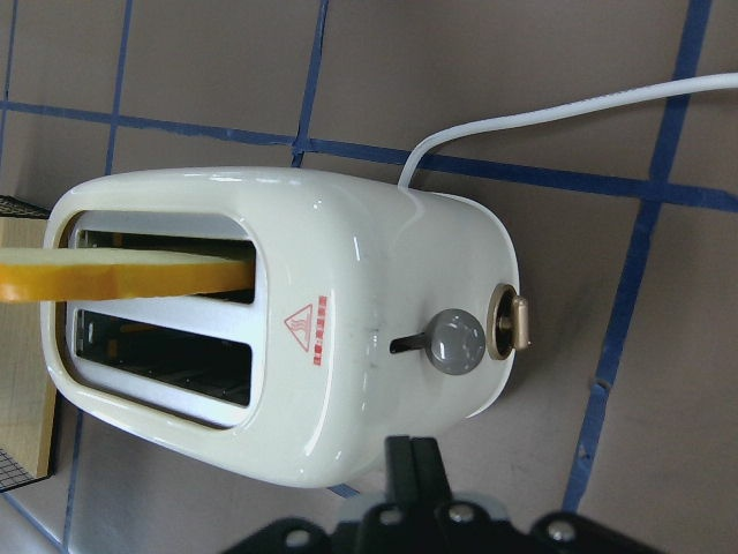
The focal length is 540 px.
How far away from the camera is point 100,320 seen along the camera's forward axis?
292 millimetres

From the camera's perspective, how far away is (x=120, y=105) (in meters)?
0.527

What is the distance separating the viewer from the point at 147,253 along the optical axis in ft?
0.756

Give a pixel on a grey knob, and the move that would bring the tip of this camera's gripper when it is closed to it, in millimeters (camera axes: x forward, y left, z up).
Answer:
(459,343), offset (32, -20, 34)

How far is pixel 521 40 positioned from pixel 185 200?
0.215 meters

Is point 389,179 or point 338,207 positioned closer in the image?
point 338,207

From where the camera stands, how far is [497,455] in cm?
32.5

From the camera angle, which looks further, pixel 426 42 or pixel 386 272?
pixel 426 42

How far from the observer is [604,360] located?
29.1cm

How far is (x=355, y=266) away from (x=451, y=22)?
0.223 metres

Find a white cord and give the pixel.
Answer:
[554, 110]

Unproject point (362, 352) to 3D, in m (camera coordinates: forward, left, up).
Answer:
(0.185, 0.003, -0.026)

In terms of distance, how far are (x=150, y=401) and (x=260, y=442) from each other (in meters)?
0.075

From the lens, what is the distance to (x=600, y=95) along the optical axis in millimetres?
290

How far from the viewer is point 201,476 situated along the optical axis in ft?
1.540

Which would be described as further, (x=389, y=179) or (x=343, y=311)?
(x=389, y=179)

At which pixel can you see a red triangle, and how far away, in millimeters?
(302,324), 194 millimeters

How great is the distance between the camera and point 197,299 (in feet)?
0.761

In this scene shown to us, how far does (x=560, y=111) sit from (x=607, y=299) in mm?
107

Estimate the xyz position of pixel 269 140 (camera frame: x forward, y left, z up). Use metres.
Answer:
(0.421, 0.080, 0.107)
